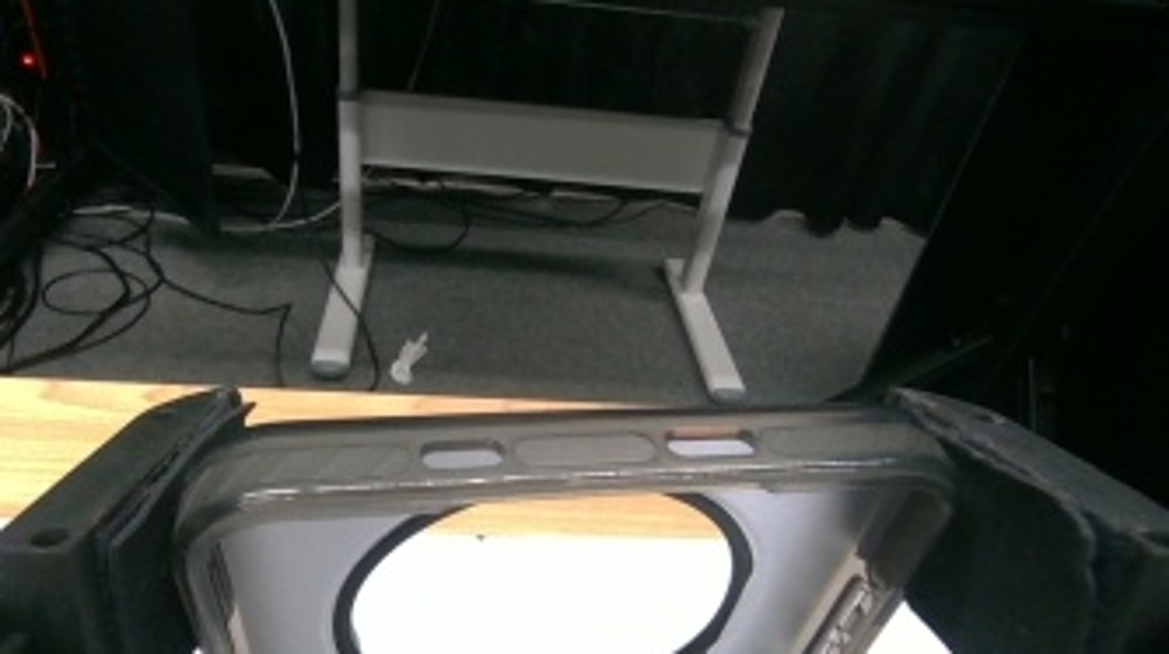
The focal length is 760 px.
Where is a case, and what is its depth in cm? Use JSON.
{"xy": [789, 627], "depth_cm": 9.5}
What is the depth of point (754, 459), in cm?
7.7
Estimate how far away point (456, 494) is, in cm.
7.3
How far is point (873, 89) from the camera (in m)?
1.82
